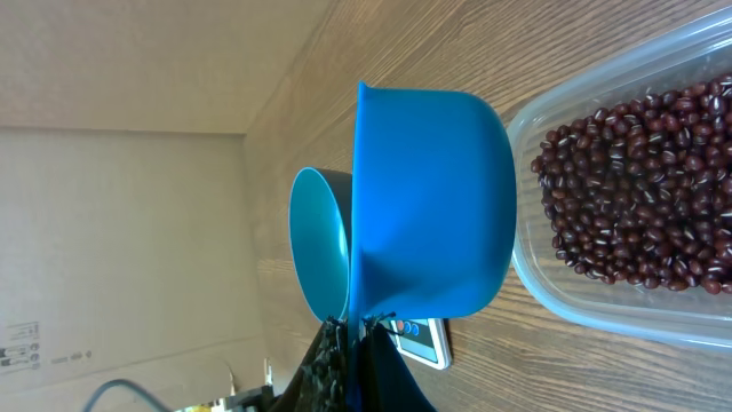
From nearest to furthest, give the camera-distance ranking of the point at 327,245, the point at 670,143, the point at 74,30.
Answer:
the point at 670,143
the point at 327,245
the point at 74,30

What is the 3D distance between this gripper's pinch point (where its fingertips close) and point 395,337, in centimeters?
35.7

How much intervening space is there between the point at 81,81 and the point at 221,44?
0.901 ft

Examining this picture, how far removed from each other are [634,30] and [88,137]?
1051 millimetres

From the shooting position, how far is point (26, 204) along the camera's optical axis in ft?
2.67

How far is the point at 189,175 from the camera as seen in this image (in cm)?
99.0

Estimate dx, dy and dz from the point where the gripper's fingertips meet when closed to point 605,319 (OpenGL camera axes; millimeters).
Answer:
(107, -16, -68)

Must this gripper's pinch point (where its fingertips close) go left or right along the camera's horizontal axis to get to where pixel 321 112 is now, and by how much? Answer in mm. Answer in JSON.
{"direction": "left", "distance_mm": 65}

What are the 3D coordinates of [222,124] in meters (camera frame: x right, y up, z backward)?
(-0.351, 0.199, -0.927)

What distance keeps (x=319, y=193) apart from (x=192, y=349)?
29.39 inches

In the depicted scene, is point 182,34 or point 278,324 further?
point 278,324

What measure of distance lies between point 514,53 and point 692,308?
0.20 metres

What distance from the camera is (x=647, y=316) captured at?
149 mm

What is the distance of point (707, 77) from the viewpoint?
0.496 ft

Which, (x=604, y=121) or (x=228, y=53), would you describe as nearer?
(x=604, y=121)

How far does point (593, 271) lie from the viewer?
196 mm

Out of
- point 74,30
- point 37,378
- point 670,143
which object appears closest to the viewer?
point 670,143

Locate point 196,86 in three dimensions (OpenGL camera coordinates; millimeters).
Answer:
(-325, 229, -721)

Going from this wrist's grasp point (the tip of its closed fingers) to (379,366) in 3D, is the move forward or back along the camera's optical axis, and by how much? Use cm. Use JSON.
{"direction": "back", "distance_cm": 2.7}

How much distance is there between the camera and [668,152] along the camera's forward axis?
0.17 metres

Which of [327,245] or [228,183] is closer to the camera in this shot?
[327,245]

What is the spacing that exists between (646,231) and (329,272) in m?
0.33

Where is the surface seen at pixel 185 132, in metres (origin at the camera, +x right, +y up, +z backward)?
(-0.452, 0.183, -0.943)

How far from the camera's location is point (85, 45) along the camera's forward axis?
0.55 metres

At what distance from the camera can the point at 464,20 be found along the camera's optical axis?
31.4 cm

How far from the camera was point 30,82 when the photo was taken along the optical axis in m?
0.63

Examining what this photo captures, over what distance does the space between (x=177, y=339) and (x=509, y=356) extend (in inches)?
34.96
